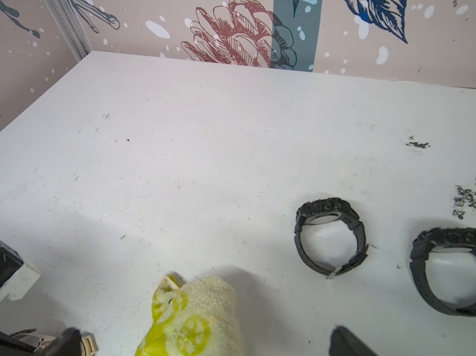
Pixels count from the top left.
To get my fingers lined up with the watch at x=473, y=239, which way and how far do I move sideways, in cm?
That's 24.7 centimetres right.
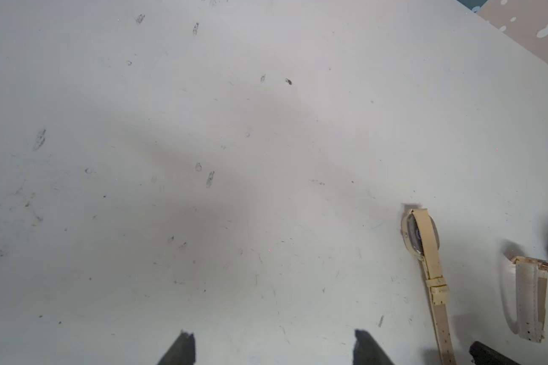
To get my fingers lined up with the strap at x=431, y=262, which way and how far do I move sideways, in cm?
That's 13.2 centimetres right.
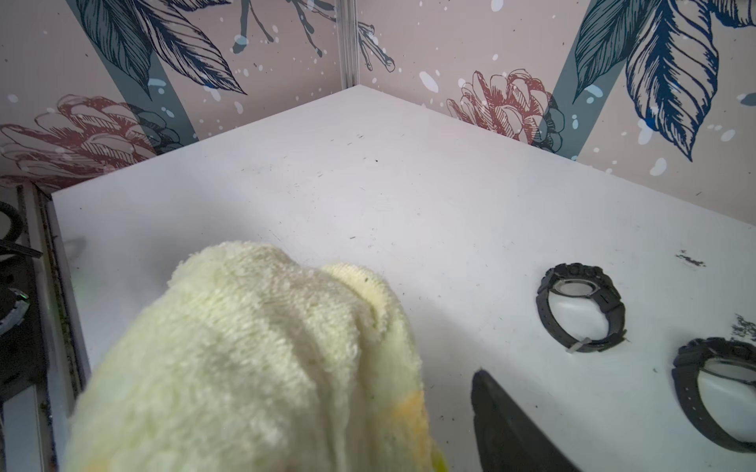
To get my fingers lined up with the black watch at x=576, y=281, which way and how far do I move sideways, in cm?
That's 20.4 centimetres right.
